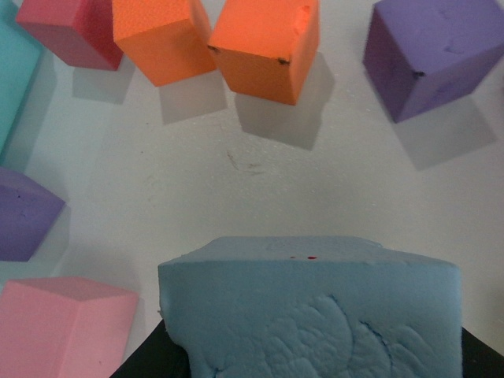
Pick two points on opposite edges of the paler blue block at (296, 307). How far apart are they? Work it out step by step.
Real span ~ 5.7 cm
Opposite edges: (161, 307), (460, 307)
Span in pixels = 460 - 161 = 299 px
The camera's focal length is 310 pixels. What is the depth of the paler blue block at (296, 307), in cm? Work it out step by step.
Distance = focal length * real span / span in pixels = 310 * 5.7 / 299 = 5.9 cm
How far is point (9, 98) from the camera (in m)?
0.299
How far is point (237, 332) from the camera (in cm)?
6.2
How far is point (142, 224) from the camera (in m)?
0.262
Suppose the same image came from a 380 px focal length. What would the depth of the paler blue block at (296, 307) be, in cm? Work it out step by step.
Distance = focal length * real span / span in pixels = 380 * 5.7 / 299 = 7.2 cm
